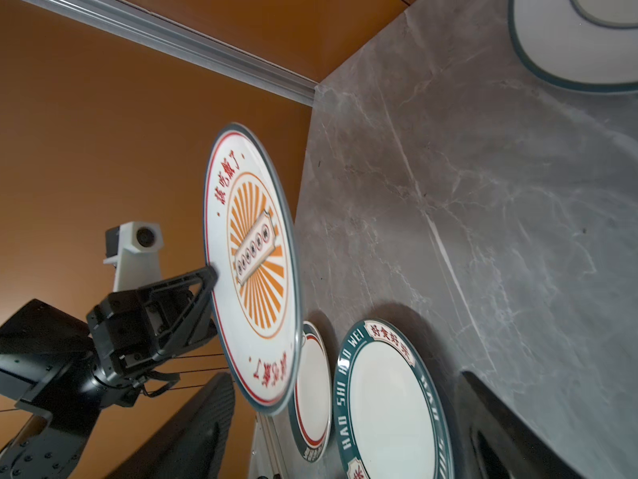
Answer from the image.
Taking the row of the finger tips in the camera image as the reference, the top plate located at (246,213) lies above it.
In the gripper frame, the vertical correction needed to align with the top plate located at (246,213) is 1.2 cm up.
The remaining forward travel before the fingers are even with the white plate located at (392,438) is 9.2 cm.
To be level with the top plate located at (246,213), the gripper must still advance 11.9 cm.
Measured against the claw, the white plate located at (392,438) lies right.
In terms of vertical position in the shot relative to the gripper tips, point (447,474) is further down.
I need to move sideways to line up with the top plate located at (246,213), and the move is 7.3 cm left.
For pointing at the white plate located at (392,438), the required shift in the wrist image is down.
